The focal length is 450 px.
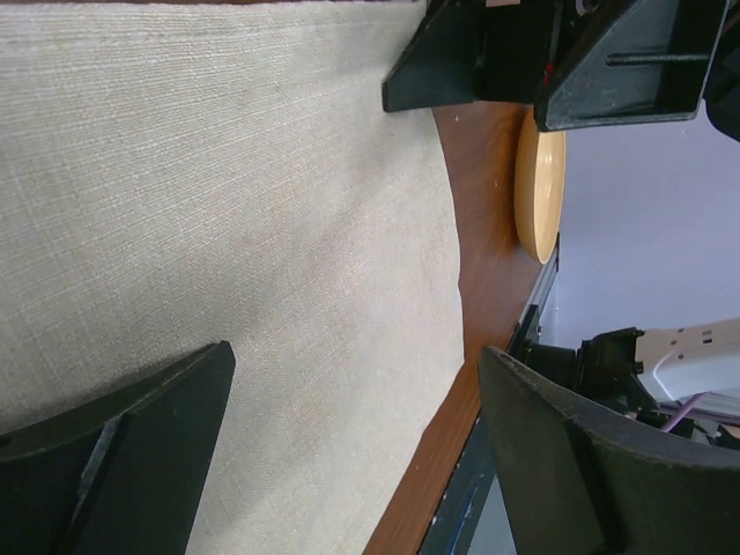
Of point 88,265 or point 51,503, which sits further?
point 88,265

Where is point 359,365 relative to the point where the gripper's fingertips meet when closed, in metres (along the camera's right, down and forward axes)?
(-0.001, 0.019, 0.083)

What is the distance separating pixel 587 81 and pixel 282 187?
0.119 meters

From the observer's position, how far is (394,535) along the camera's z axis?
0.298m

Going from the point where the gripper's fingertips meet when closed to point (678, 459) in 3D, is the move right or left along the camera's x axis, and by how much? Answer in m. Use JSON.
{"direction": "right", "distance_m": 0.049}

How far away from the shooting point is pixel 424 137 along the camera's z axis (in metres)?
0.276

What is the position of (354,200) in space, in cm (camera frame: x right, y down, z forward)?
(-1.1, -3.8, 21.5)

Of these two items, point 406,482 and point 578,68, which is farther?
point 406,482

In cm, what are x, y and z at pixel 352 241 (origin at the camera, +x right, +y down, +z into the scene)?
(-1.2, -1.9, 21.7)

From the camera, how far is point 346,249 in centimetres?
21.3

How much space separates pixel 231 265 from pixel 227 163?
34mm

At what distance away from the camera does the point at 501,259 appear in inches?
18.32

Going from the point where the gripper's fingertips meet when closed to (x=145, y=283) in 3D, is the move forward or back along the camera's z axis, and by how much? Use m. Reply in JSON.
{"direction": "back", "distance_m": 0.022}

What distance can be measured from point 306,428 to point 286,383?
0.094 ft

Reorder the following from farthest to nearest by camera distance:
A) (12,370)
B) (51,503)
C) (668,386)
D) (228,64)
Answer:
(668,386) > (228,64) > (12,370) > (51,503)

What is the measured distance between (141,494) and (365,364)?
0.497 feet

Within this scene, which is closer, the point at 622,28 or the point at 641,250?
the point at 622,28

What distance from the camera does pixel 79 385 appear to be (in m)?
0.113

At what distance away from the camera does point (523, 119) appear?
1.585 ft

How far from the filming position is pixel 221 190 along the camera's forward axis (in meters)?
0.146

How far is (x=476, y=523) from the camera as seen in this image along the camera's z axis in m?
0.460

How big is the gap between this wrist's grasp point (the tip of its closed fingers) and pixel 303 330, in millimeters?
47

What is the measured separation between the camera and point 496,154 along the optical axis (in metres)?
0.413

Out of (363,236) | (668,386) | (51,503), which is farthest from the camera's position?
(668,386)

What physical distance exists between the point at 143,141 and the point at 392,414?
0.668 ft

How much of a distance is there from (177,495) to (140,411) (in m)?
0.031

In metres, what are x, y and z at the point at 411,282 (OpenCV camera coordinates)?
(0.021, 0.001, 0.279)
